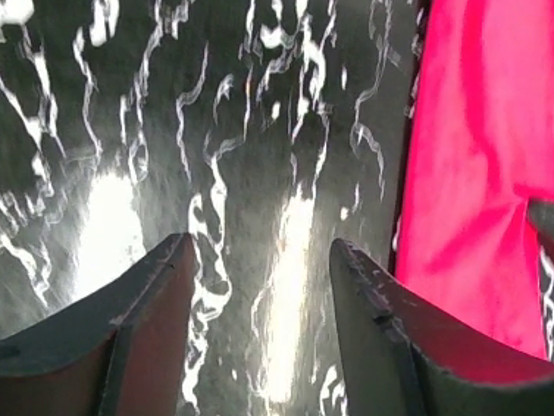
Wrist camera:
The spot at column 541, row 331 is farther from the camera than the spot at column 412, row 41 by 8.2 centimetres.
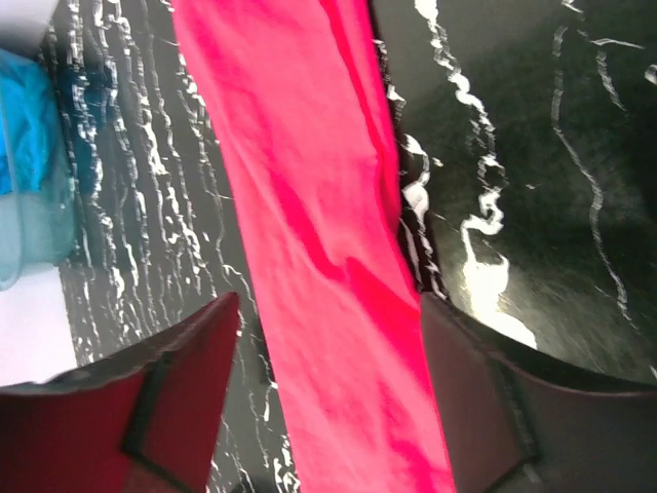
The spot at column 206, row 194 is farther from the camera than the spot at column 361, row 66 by 13.1 centimetres.
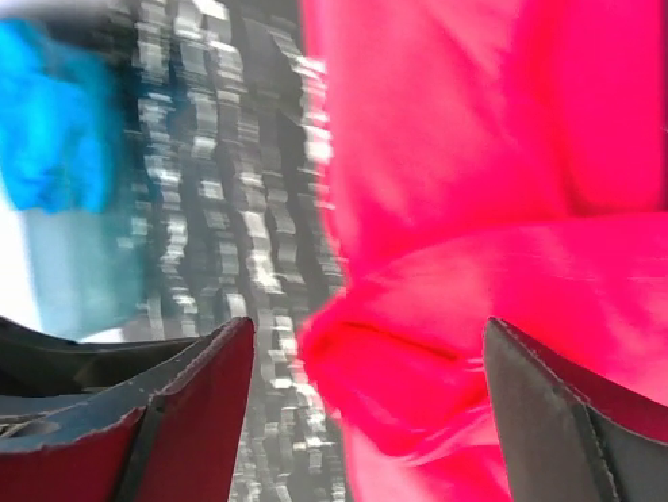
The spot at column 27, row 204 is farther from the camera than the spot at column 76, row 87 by 11.7 centimetres.
